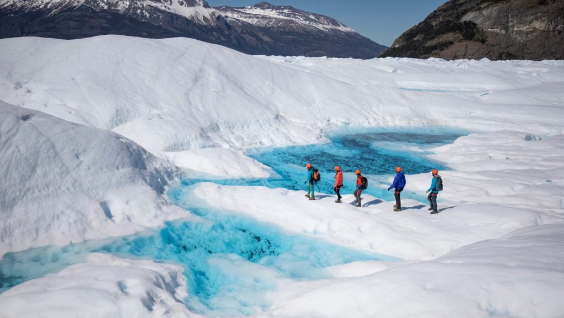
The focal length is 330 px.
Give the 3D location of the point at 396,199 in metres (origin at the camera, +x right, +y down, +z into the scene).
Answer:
(4.21, 1.47, 12.13)

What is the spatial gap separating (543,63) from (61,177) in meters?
70.2

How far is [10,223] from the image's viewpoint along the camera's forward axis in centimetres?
916

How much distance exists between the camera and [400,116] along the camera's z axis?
3141cm

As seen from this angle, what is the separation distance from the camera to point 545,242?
7.53m

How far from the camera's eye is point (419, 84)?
4069 cm

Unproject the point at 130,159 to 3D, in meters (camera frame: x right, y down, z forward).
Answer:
(-6.29, 0.03, 13.73)

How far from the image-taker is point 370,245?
10750 mm

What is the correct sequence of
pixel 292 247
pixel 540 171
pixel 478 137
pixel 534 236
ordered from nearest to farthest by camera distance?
pixel 534 236
pixel 292 247
pixel 540 171
pixel 478 137

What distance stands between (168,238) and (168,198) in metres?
3.14

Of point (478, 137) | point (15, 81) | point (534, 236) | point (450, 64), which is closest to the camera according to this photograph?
point (534, 236)

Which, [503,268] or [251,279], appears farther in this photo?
[251,279]

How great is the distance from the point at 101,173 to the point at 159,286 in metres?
6.09

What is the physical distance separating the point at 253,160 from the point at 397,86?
2741 centimetres

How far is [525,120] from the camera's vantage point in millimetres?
28453

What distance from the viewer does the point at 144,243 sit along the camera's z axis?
10.5 metres

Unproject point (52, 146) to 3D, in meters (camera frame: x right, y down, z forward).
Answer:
(-7.78, -0.44, 11.16)

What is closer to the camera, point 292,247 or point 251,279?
point 251,279

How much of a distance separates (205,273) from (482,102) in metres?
34.4

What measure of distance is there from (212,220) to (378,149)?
15.0 metres

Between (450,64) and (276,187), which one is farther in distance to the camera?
(450,64)

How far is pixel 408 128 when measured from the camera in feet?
97.7

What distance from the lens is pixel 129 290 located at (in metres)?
7.26
